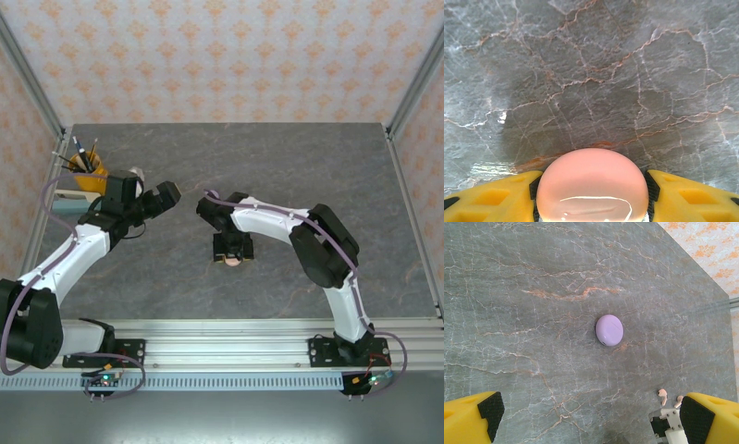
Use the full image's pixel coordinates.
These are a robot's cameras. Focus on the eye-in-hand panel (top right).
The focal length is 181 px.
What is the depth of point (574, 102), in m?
0.072
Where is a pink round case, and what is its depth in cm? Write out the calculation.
Pixel: (591, 173)
Endpoints: (538, 185), (646, 185)
Apparent size = 646 − 538 = 108 px
Actual size ≈ 4.7 cm
Depth = focal length × actual size ÷ apparent size = 181 × 4.7 ÷ 108 = 7.9 cm
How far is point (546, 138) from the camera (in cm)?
8.0
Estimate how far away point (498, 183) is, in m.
0.073
